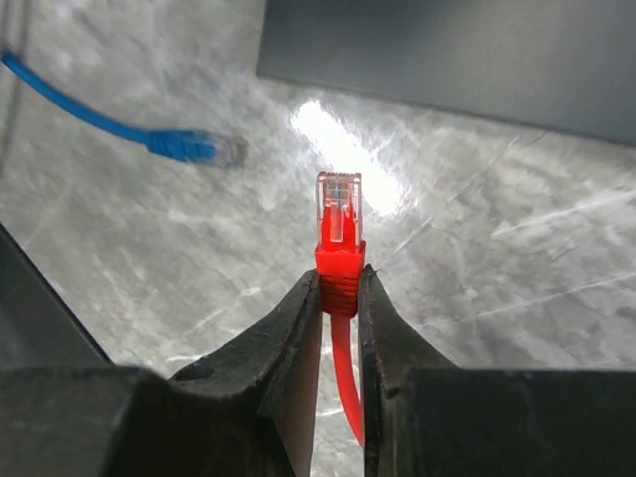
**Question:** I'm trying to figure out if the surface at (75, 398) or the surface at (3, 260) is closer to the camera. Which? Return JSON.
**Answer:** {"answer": "surface at (75, 398)"}

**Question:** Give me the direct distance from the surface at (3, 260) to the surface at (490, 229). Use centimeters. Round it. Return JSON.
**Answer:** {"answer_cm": 27}

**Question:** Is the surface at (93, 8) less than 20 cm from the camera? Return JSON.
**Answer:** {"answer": false}

